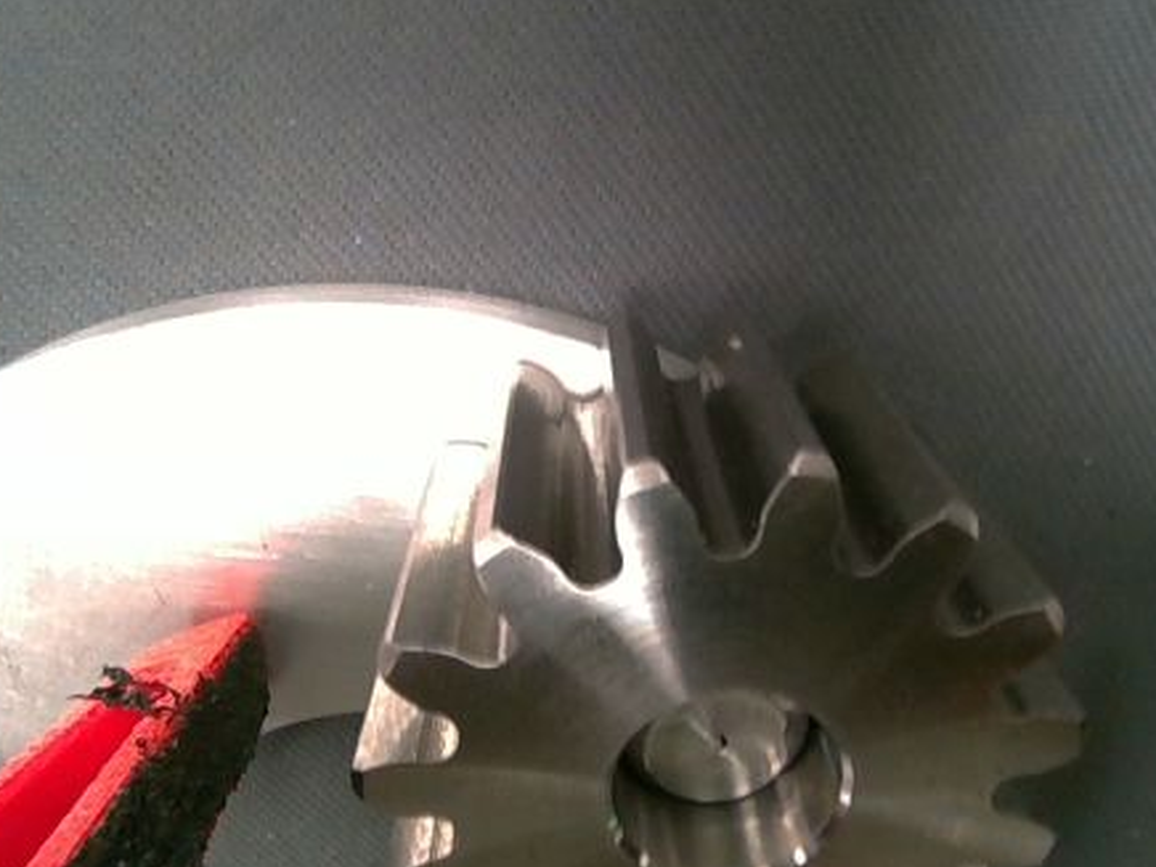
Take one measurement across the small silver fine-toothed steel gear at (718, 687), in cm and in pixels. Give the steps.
Real span ≈ 4.9 cm
Opposite edges: (395, 607), (1046, 770)
Apparent span = √((1046 - 395)² + (770 - 607)²) = 671 px
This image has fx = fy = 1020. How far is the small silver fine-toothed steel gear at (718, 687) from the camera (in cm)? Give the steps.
Depth = focal length · real span / apparent span = 1020 · 4.9 / 671 = 7.4 cm
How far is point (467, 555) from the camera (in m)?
0.08
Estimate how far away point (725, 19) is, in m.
0.09
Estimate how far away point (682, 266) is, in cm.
9.8
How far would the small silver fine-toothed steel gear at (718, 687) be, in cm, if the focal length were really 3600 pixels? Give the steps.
Depth = focal length · real span / apparent span = 3600 · 4.9 / 671 = 26.3 cm
